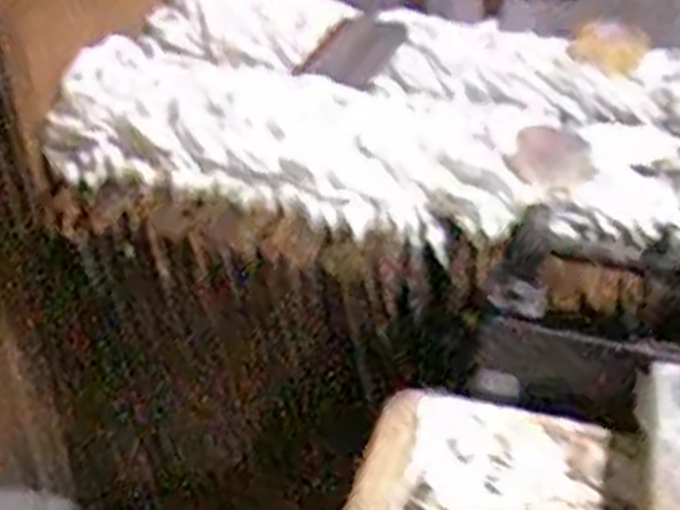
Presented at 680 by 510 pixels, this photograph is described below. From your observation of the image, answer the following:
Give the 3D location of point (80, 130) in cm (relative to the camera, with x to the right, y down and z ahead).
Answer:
(-31.3, -15.0, 129.0)

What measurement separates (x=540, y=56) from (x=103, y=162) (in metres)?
0.694

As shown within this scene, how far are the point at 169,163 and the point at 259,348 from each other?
0.245 m

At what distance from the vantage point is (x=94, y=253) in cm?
127.6

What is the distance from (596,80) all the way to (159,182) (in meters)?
0.607

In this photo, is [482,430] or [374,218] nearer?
[482,430]

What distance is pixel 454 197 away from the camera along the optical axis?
48.83 inches

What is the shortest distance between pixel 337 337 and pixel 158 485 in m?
0.375

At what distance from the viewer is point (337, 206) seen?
1.228 m

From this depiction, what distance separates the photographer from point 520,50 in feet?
5.520

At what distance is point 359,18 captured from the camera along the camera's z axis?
5.192 feet

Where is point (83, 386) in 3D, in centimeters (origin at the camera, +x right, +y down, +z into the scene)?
(-32.9, 16.8, 136.3)

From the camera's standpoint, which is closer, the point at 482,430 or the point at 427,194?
the point at 482,430

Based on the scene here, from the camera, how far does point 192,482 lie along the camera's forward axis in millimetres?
1362

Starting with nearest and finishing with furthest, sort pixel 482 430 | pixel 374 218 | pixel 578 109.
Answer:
1. pixel 482 430
2. pixel 374 218
3. pixel 578 109

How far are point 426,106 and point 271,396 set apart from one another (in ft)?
1.596

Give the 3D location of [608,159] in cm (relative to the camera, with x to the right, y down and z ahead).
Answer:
(33.7, -11.9, 134.4)

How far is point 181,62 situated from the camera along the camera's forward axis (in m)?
1.518

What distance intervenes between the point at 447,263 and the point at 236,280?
243 mm

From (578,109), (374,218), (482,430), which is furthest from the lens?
(578,109)

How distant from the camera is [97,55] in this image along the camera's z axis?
55.25 inches

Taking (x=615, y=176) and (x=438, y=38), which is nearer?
(x=615, y=176)

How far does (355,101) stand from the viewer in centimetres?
141.6
